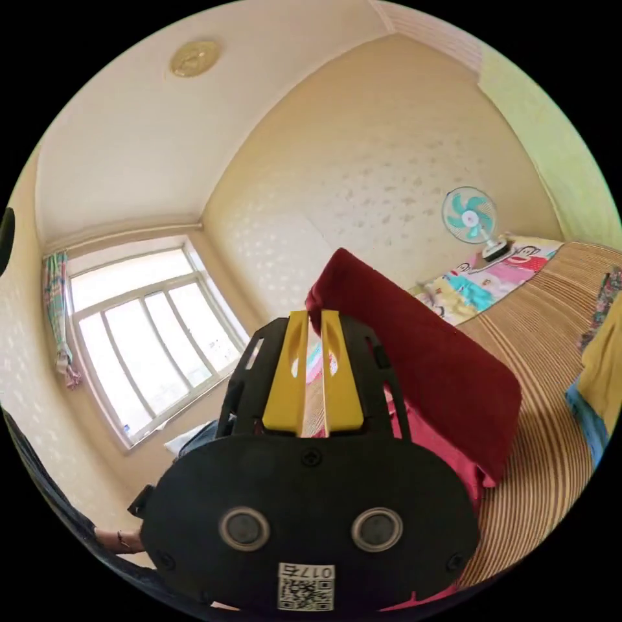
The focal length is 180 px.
Need to know the nearer one: the point at 285,186 or the point at 411,259.
=> point at 411,259
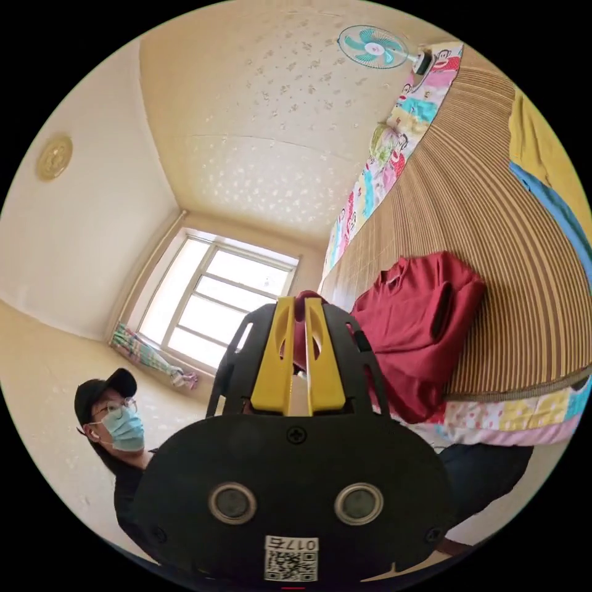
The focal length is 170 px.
Need to know the nearer one: the point at 423,254 or the point at 189,333.
=> point at 423,254
